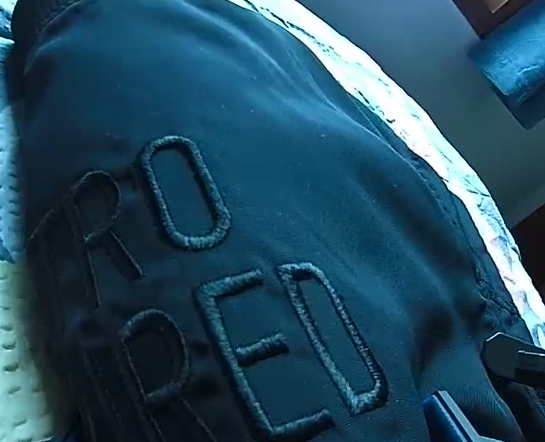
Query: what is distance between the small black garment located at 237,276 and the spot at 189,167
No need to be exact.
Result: 3 cm
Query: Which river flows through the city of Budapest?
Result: The Danube flows through Budapest.
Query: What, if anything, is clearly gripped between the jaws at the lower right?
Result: Nothing clearly gripped
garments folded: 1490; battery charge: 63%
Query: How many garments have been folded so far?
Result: 1490 garments have been folded so far.
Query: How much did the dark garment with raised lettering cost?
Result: I can't tell its price from the photo.
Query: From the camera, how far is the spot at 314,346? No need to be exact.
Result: 8 cm
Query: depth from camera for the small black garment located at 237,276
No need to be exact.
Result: 8 cm
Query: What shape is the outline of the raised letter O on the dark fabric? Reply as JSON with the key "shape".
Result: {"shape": "elongated oval"}
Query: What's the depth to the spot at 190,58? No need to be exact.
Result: 12 cm
